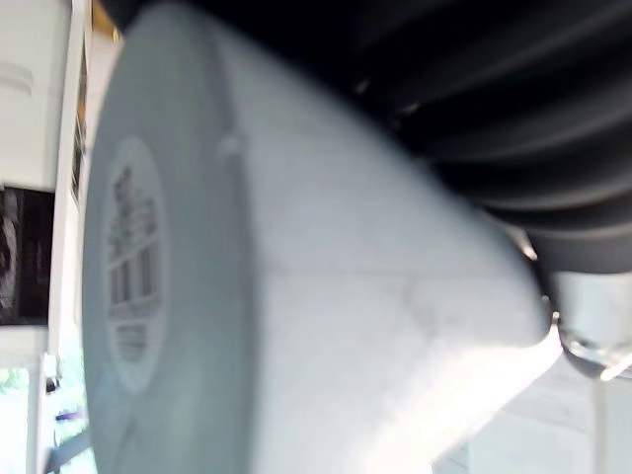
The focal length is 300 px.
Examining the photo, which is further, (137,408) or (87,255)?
(87,255)

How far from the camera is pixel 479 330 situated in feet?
0.214

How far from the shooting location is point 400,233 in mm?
57

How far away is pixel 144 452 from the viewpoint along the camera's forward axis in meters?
0.067

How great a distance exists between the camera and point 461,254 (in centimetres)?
6.2

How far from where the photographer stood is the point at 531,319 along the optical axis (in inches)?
2.85

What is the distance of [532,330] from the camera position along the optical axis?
73 mm

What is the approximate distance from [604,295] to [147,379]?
108 millimetres

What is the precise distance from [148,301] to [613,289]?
0.107 metres

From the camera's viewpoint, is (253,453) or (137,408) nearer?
(253,453)

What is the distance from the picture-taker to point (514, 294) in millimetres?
69

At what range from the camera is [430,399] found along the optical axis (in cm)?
6.2

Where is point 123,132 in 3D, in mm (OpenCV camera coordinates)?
(-48, -26, 70)

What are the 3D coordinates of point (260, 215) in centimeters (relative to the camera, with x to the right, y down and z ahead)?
(-1.1, -0.5, 4.8)

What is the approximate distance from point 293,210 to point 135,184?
43 millimetres

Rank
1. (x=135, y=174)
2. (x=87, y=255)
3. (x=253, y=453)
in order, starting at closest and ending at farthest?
(x=253, y=453) < (x=135, y=174) < (x=87, y=255)

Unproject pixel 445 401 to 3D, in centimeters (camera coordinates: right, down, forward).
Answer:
(2.6, 3.4, 6.5)

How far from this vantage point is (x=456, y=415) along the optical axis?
0.068 meters

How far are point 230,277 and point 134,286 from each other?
36mm

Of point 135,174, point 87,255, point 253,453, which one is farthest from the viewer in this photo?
point 87,255

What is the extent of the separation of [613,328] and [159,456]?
0.113m

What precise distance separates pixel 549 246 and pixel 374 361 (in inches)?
1.95

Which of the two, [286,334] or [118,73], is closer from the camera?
[286,334]
